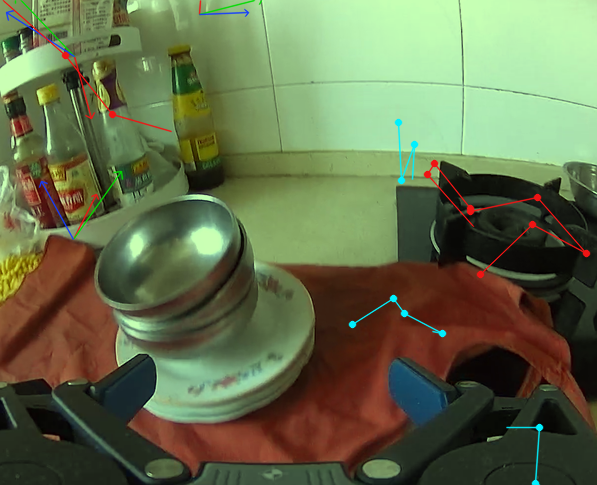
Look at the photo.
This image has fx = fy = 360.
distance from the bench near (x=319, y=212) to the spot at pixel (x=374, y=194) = 10.3 cm
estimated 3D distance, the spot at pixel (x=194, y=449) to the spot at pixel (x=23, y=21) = 79.3 cm
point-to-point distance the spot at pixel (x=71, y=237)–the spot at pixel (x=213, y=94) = 36.1 cm
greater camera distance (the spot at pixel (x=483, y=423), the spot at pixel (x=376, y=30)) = the spot at pixel (x=376, y=30)
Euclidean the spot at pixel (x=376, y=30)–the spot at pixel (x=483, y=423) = 59.8 cm
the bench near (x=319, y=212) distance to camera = 53.5 cm
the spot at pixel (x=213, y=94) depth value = 63.4 cm
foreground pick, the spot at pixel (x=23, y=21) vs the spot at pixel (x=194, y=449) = the spot at pixel (x=194, y=449)
